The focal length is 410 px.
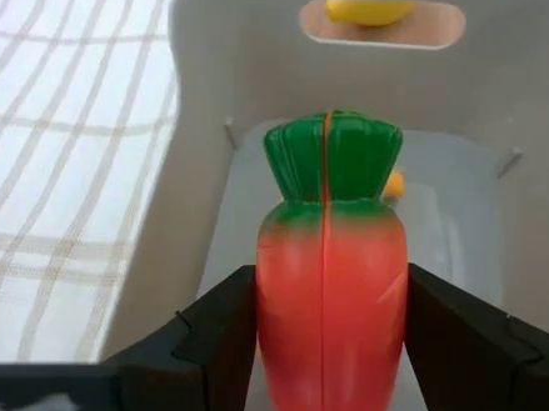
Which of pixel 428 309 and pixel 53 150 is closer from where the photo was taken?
pixel 428 309

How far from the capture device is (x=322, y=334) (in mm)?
92

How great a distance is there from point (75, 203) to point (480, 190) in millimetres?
181

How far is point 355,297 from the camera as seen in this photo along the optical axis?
0.300 feet

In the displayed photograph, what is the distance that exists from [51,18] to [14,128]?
0.257ft

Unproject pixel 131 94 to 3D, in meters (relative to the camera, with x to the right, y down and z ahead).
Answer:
(-0.072, -0.056, 0.206)

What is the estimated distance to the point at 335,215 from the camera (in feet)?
0.322

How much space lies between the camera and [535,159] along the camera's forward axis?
151 mm

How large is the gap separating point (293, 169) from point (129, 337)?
3.04 inches

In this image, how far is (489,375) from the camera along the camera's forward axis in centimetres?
6.2

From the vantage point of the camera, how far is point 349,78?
180 millimetres

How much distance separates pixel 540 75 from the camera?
0.471 feet

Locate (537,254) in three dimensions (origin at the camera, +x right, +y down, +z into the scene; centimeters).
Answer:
(9.7, 1.8, 14.4)

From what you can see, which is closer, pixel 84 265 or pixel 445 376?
pixel 445 376

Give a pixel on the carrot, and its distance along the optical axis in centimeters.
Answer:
(329,285), 9.2 centimeters

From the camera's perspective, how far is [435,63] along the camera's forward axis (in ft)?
0.533

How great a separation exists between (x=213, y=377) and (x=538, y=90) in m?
0.154

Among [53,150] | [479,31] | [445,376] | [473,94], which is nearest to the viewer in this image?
[445,376]
